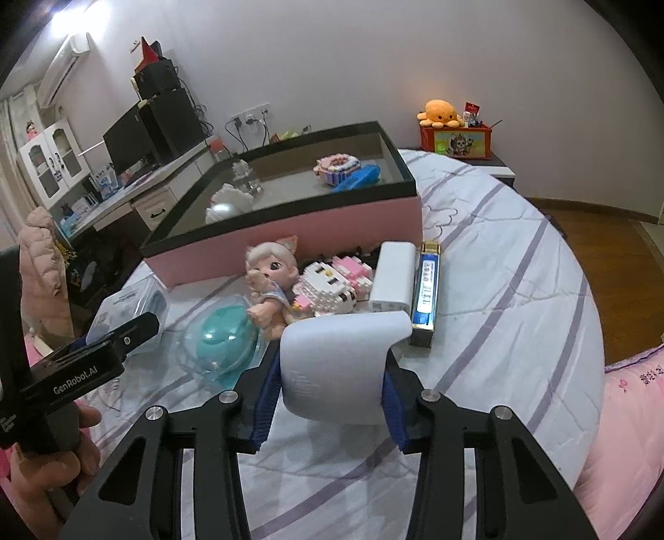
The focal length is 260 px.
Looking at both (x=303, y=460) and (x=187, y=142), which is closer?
(x=303, y=460)

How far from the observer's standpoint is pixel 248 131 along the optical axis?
1185mm

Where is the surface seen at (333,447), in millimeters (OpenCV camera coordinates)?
(3, 86, 117)

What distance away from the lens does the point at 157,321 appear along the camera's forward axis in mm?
160

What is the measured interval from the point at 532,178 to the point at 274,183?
1.580 meters

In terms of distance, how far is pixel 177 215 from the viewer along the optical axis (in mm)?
287

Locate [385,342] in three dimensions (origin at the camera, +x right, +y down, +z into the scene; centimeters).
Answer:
(2.3, 2.3, 9.9)

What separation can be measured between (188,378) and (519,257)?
0.279 meters

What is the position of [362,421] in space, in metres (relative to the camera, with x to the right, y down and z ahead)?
(0.016, 0.062, 0.104)

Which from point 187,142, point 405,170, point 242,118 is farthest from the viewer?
point 242,118

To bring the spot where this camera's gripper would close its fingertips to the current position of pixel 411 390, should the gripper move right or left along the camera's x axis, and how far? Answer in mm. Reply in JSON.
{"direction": "right", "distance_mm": 28}

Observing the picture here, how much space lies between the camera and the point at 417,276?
0.533 ft

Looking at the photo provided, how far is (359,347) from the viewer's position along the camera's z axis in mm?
99

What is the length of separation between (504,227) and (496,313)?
0.101m

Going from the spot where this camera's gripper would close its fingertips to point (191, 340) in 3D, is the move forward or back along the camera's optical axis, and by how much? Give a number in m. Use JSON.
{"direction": "forward", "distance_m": 0.035}

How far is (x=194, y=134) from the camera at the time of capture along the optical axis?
1072 millimetres

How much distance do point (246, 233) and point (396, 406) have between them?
0.580 feet

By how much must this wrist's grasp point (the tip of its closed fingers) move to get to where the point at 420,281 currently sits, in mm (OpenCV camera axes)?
(59, -39, 28)

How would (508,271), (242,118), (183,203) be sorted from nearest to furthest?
(508,271), (183,203), (242,118)

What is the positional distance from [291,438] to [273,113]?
4.671 feet

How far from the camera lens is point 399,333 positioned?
0.100 metres

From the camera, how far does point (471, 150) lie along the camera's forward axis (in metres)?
0.916

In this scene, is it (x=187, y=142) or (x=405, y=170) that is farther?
(x=187, y=142)

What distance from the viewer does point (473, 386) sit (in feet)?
0.385

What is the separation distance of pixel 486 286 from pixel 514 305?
26 millimetres

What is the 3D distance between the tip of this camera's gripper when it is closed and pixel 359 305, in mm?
54

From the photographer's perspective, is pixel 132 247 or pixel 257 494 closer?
pixel 257 494
